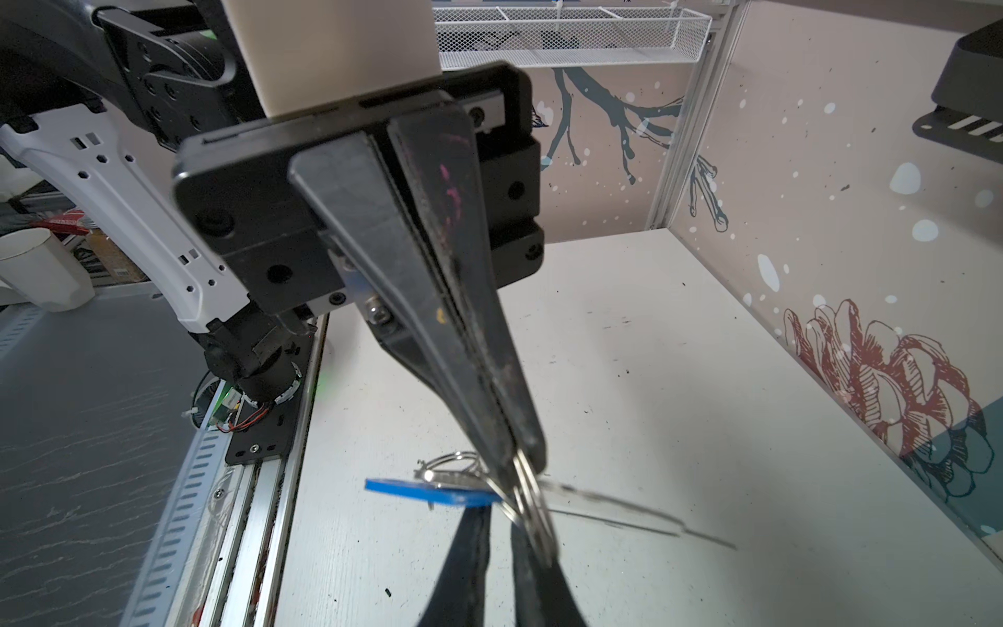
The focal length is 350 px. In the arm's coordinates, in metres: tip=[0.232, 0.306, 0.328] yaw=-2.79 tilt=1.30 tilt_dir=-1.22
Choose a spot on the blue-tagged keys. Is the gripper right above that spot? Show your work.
Blue-tagged keys: pixel (429, 491)
Spot straight below the gripper: (496, 509)
Error right in the picture ≈ -0.017 m
Error up in the picture ≈ 0.001 m
Picture right, in the arm's axes = (cos(yaw), sin(yaw)) = (cos(-2.79), sin(-2.79)) = (-0.939, -0.344)
Picture up, in the arm's axes = (-sin(yaw), cos(yaw)) = (0.344, -0.939)
Move = error right × picture right + error up × picture up = -0.017 × (-0.939, -0.344) + 0.001 × (0.344, -0.939) = (0.016, 0.005) m
Target = tip + move = (0.232, 0.306) + (0.016, 0.005) = (0.248, 0.311) m
Distance to move = √(0.016² + 0.005²) = 0.017 m
Lined up (within 0.02 m)? 0.017 < 0.02, so yes
